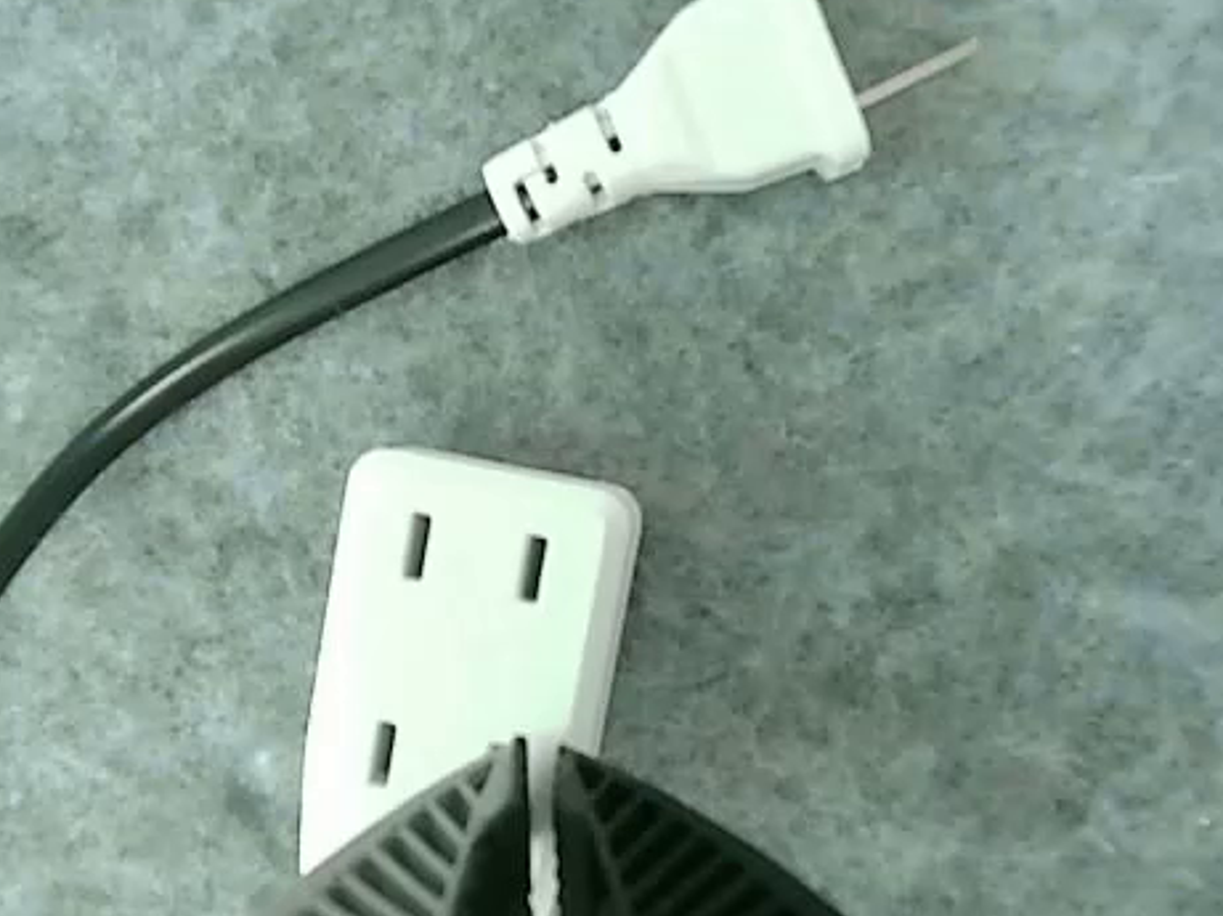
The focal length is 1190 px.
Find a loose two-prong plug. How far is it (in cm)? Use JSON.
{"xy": [699, 112], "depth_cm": 12.4}
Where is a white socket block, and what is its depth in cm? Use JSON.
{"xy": [476, 630], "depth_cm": 12.2}
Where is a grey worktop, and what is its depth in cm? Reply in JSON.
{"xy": [1083, 471], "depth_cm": 13.4}
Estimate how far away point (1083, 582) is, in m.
0.13
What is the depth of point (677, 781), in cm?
14.1
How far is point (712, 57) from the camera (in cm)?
12.3
